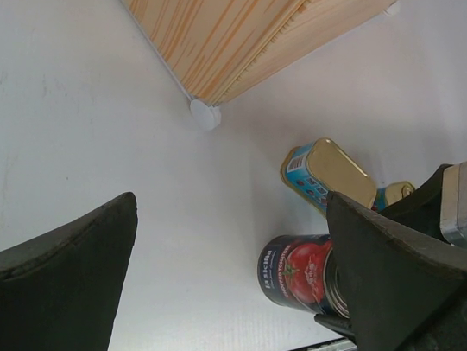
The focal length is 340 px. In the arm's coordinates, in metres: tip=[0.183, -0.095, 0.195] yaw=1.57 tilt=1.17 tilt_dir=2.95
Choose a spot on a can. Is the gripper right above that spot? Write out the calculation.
Can: pixel (299, 276)
Spot straight below the gripper: (150, 227)
Offset right in the picture ≈ 0.118 m
Offset up in the picture ≈ -0.043 m
Picture right, in the arm's axes = (cos(yaw), sin(yaw)) = (cos(1.57), sin(1.57)) = (0.001, 1.000)
Picture up, in the arm's axes = (-sin(yaw), cos(yaw)) = (-1.000, 0.001)
Move = offset right × picture right + offset up × picture up = 0.118 × (0.001, 1.000) + (-0.043) × (-1.000, 0.001) = (0.043, 0.118) m
New position = tip + move = (0.183, -0.095) + (0.043, 0.118) = (0.226, 0.023) m
Distance to move = √(0.043² + 0.118²) = 0.126 m
Lined up (within 0.02 m)? 0.126 ≥ 0.02, so no
